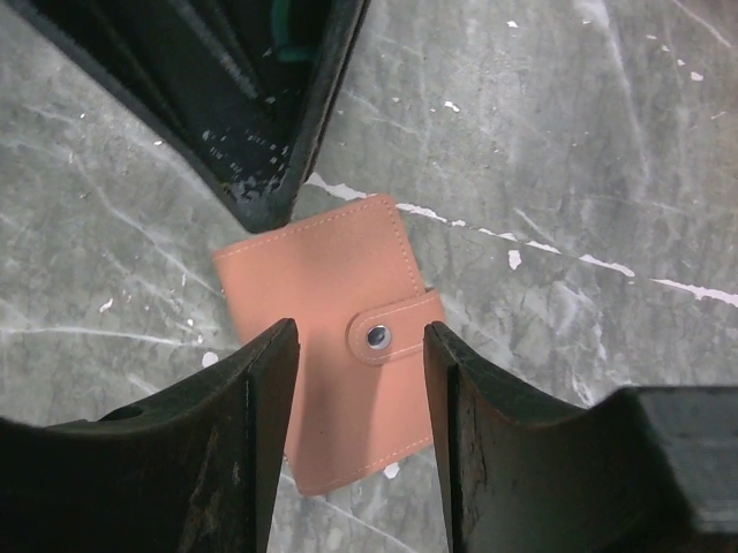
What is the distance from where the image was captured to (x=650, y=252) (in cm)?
22.2

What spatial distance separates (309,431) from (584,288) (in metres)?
0.143

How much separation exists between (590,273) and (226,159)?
0.584 ft

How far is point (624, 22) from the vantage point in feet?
0.693

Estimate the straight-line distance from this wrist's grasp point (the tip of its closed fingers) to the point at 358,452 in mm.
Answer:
63

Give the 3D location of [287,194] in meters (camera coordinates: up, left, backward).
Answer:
(0.020, 0.023, -0.116)

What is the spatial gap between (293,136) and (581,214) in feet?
0.525

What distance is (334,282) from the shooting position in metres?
0.176

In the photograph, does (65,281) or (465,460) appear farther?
(65,281)

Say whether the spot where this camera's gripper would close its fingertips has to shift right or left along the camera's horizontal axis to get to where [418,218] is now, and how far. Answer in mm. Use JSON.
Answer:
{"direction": "right", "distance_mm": 21}

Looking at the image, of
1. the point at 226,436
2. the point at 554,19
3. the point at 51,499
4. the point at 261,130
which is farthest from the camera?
the point at 554,19

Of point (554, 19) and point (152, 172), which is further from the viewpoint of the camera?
point (554, 19)

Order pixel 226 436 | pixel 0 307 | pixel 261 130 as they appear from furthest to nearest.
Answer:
pixel 0 307 > pixel 261 130 > pixel 226 436

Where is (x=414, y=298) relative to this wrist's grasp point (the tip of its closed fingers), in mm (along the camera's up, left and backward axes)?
(7, -18, -31)

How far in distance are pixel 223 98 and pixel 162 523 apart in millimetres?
82

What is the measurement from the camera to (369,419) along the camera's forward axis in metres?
0.181

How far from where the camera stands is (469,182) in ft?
0.669

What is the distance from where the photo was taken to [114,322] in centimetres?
18.3

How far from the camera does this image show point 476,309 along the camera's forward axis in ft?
0.684

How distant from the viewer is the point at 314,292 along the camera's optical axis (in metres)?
0.174

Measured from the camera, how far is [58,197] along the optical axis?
0.177 metres

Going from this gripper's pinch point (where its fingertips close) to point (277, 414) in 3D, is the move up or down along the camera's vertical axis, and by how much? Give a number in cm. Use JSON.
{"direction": "down", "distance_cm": 2.1}

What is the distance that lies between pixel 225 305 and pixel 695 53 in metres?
0.252

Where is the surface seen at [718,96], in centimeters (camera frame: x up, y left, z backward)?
(8.8, -16.9, -22.2)

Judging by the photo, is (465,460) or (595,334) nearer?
(465,460)

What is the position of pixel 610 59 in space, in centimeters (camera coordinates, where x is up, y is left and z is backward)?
(10.1, -11.0, -21.1)

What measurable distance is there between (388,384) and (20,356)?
14.7cm
